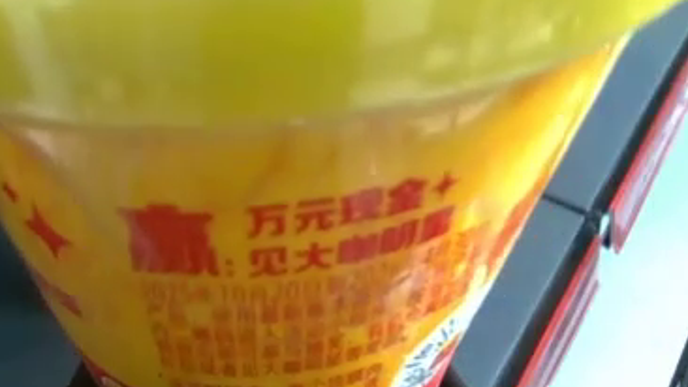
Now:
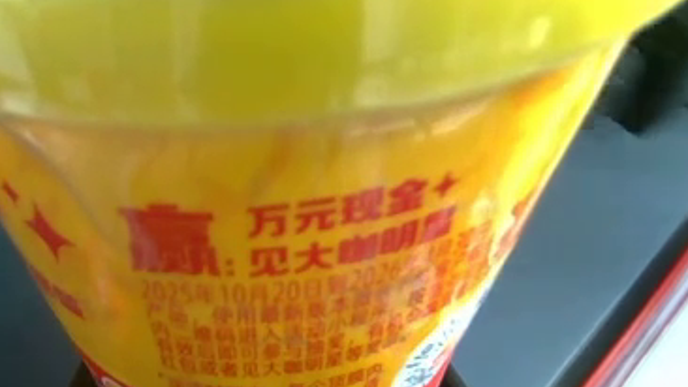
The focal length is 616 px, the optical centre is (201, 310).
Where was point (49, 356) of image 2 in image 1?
out of view
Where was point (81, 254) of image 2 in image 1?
on the gripper
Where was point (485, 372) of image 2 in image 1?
out of view
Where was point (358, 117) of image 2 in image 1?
on the gripper
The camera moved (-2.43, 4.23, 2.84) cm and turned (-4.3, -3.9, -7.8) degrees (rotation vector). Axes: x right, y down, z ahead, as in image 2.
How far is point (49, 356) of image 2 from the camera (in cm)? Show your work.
In image 1: out of view, so can't triangulate
Depth ≈ 27.2 cm
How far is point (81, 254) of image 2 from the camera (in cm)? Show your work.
In image 1: it moves with the camera, so can't triangulate
Depth ≈ 4.9 cm
